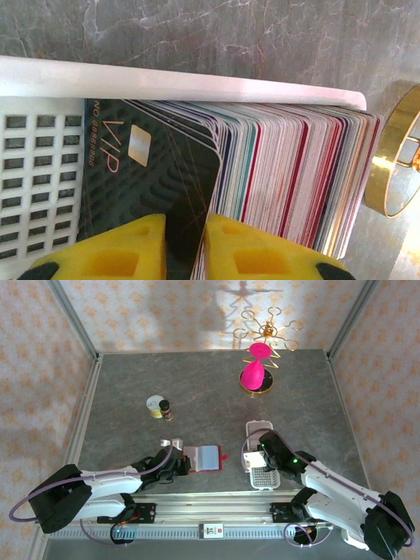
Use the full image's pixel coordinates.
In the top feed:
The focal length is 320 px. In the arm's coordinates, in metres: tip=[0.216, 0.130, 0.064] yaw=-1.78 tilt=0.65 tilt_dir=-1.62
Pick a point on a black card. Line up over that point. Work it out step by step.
Black card: pixel (150, 177)
Spot straight below the gripper: (113, 159)
Offset right in the image ~ -0.006 m (measured in the arm's xy plane; from this camera angle, the point appears right of the landing spot)
Offset up in the image ~ 0.014 m (measured in the arm's xy plane; from this camera angle, the point appears below the landing spot)
Image right, in the arm's axes = (cos(yaw), sin(yaw)) = (cos(-1.78), sin(-1.78)) = (-0.208, -0.978)
Image up, in the arm's axes = (-sin(yaw), cos(yaw)) = (0.978, -0.208)
Move = offset right * image right + offset up * image up = -0.006 * (-0.208, -0.978) + 0.014 * (0.978, -0.208) = (0.015, 0.003) m
New position = tip + move = (0.216, 0.130) + (0.015, 0.003) = (0.231, 0.133) m
Distance to move = sqrt(0.015**2 + 0.003**2) = 0.015 m
Lined up before moving (within 0.02 m)? 0.015 < 0.02, so yes
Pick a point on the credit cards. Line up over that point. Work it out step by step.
Credit cards: pixel (288, 161)
Spot straight below the gripper: (113, 159)
Offset right in the image ~ 0.041 m
Offset up in the image ~ 0.011 m
Image right, in the arm's axes = (cos(yaw), sin(yaw)) = (cos(-1.78), sin(-1.78)) = (-0.208, -0.978)
Image up, in the arm's axes = (-sin(yaw), cos(yaw)) = (0.978, -0.208)
Move = offset right * image right + offset up * image up = 0.041 * (-0.208, -0.978) + 0.011 * (0.978, -0.208) = (0.002, -0.042) m
New position = tip + move = (0.216, 0.130) + (0.002, -0.042) = (0.218, 0.088) m
Distance to move = sqrt(0.002**2 + (-0.042)**2) = 0.042 m
Lined up before moving (within 0.02 m)? 0.042 >= 0.02, so no
